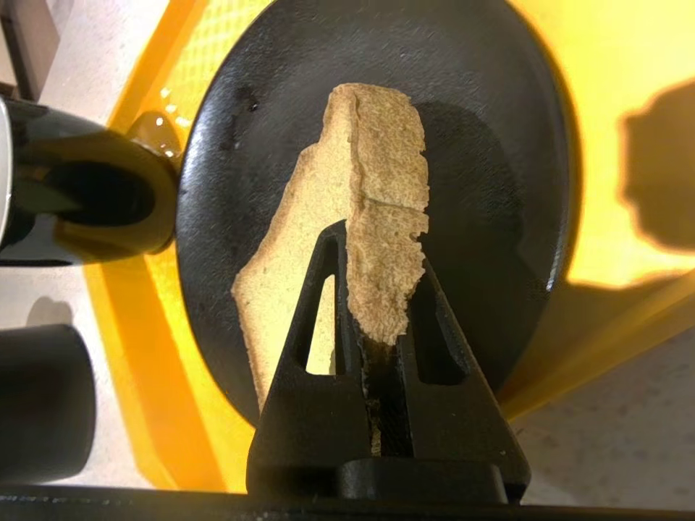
Prompt: Which one is closer to the lens, the point at (118, 463) or the point at (59, 200), in this image?
Options: the point at (59, 200) | the point at (118, 463)
Response: the point at (59, 200)

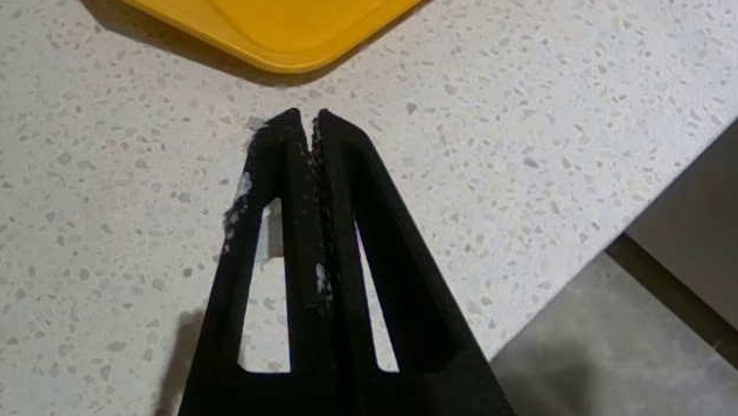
Prompt: Which one is closer to the lens, the point at (60, 409) or the point at (340, 77), in this image?
Options: the point at (340, 77) | the point at (60, 409)
Response: the point at (60, 409)

